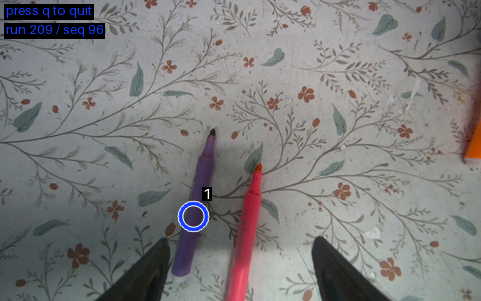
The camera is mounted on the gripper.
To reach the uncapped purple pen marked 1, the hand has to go left.
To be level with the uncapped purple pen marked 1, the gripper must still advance 4.5 cm.
